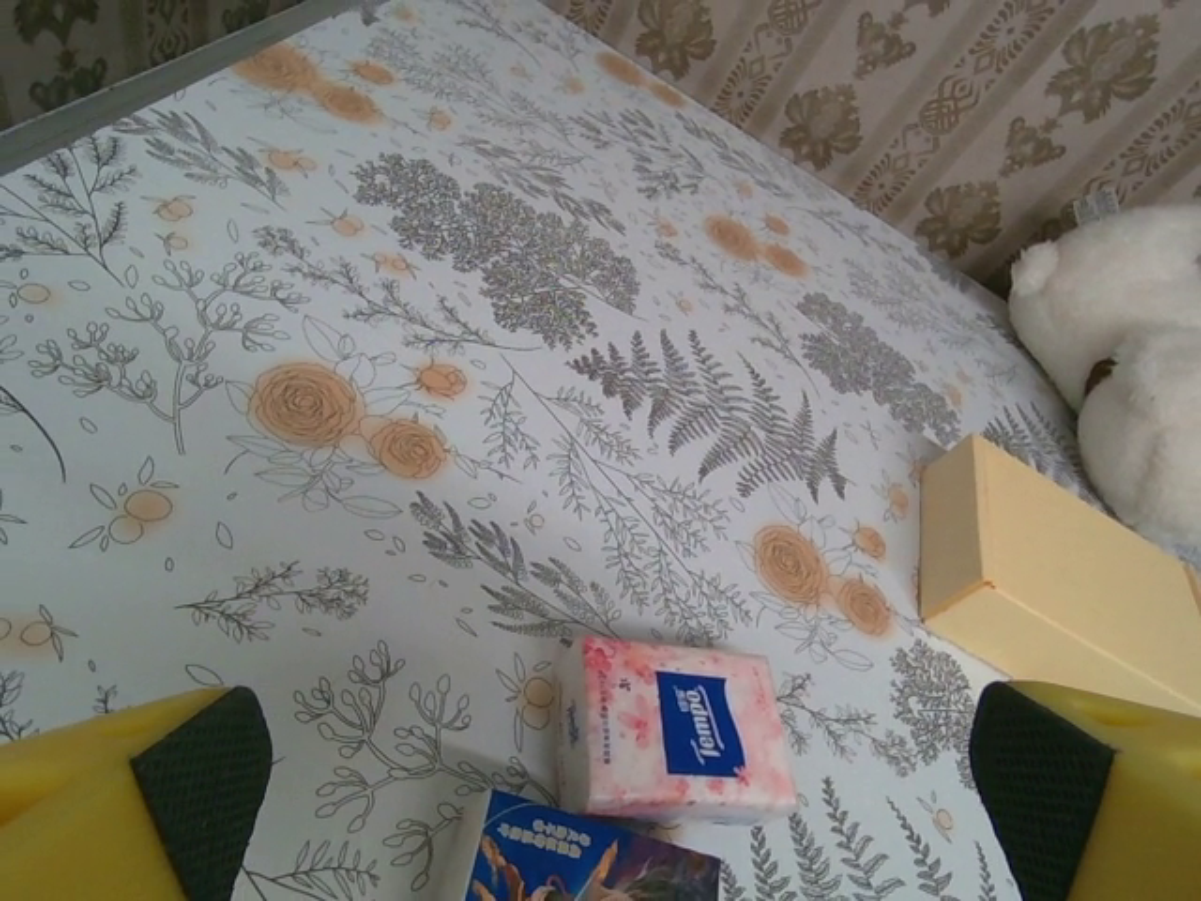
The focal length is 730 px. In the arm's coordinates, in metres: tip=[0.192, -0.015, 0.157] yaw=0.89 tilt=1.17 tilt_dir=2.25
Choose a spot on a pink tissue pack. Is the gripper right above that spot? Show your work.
Pink tissue pack: at (668, 731)
Where the gripper would land: (385, 879)
Error right in the image: about 0.075 m
Error up in the image: about 0.042 m
Image right, in the arm's axes = (cos(yaw), sin(yaw)) = (cos(0.89), sin(0.89)) = (0.629, 0.777)
Image up, in the arm's axes = (-sin(yaw), cos(yaw)) = (-0.777, 0.629)
Move = error right * image right + error up * image up = 0.075 * (0.629, 0.777) + 0.042 * (-0.777, 0.629) = (0.015, 0.085) m
Goal = tip + move = (0.192, -0.015) + (0.015, 0.085) = (0.207, 0.070) m
Distance to move = sqrt(0.015^2 + 0.085^2) = 0.086 m
Lined up (within 0.02 m)? 0.086 >= 0.02, so no
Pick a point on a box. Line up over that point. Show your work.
Box: at (1040, 586)
Where the gripper would land: (385, 879)
Error right in the image: about 0.265 m
Error up in the image: about 0.124 m
Image right, in the arm's axes = (cos(yaw), sin(yaw)) = (cos(0.89), sin(0.89)) = (0.629, 0.777)
Image up, in the arm's axes = (-sin(yaw), cos(yaw)) = (-0.777, 0.629)
Move = error right * image right + error up * image up = 0.265 * (0.629, 0.777) + 0.124 * (-0.777, 0.629) = (0.070, 0.284) m
Goal = tip + move = (0.192, -0.015) + (0.070, 0.284) = (0.262, 0.269) m
Distance to move = sqrt(0.070^2 + 0.284^2) = 0.292 m
Already lined up (within 0.02 m)? 0.292 >= 0.02, so no
